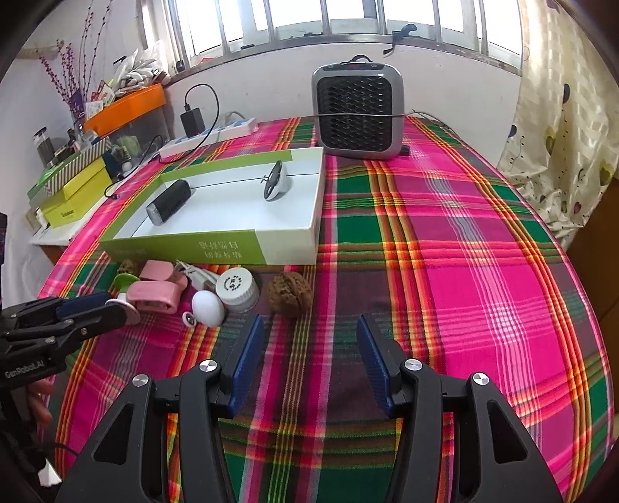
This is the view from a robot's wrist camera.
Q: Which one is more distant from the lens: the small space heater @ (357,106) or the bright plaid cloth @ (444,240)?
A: small space heater
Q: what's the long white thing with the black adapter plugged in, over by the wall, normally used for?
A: powering several plugs
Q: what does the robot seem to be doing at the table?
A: sorting small items into a box
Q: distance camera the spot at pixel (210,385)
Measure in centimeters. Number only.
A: 6.9
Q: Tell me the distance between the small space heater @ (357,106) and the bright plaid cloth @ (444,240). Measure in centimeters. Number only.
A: 18.6
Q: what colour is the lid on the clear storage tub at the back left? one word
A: orange
